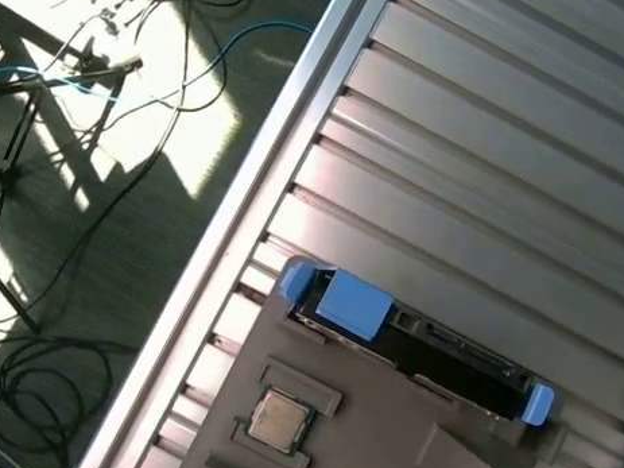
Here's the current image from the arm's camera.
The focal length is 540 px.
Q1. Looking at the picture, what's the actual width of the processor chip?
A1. approx. 35 millimetres

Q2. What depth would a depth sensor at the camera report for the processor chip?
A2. approx. 351 millimetres

